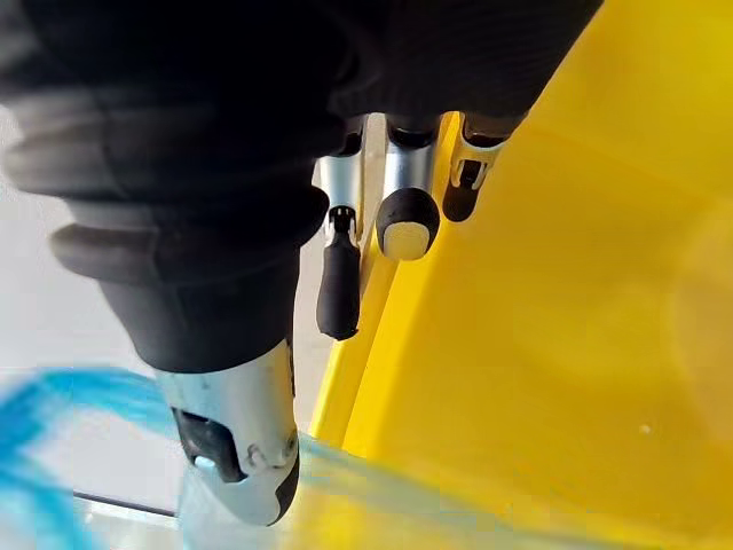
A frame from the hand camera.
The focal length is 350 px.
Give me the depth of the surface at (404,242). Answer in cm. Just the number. 11
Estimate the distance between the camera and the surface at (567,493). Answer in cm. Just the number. 19
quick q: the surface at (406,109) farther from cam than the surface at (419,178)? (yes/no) No
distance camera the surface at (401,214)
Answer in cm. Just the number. 11
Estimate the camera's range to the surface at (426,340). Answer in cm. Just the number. 18
